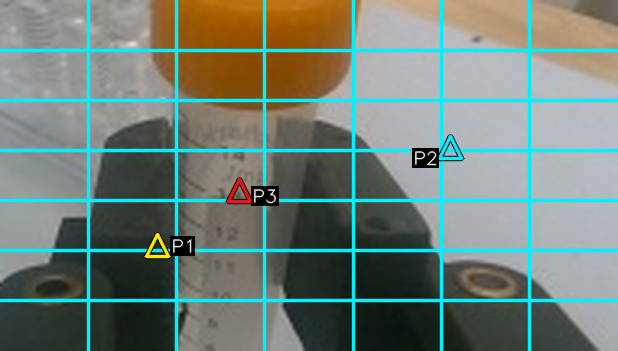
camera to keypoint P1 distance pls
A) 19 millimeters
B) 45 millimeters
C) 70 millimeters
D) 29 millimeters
C
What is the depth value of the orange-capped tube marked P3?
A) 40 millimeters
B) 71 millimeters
B
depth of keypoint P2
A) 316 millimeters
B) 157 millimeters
A
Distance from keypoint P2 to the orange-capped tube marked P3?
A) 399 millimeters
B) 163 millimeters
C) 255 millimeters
C
